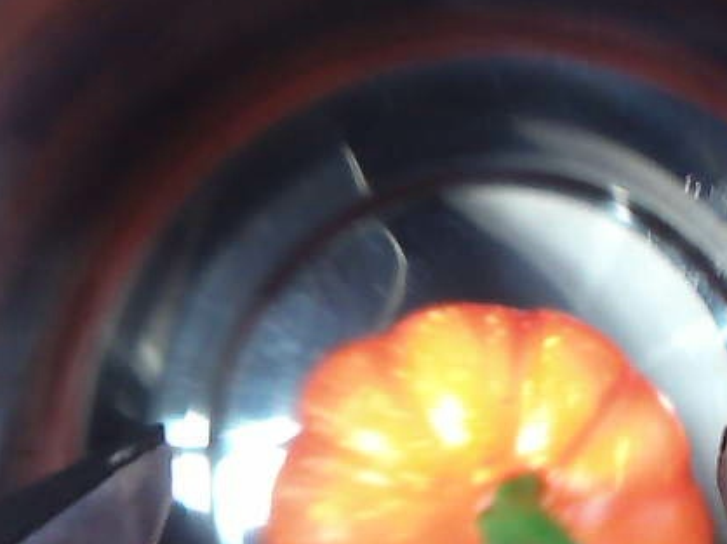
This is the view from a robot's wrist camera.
In this image, the depth of the orange pumpkin at column 486, row 506 is roughly 11.0 cm.
In this image, the depth of point column 206, row 490 is roughly 17.9 cm.
In this image, the depth of point column 152, row 21 is roughly 13.8 cm.
In this image, the depth of point column 213, row 384 is roughly 18.1 cm.
In this image, the depth of point column 44, row 207 is roughly 14.8 cm.
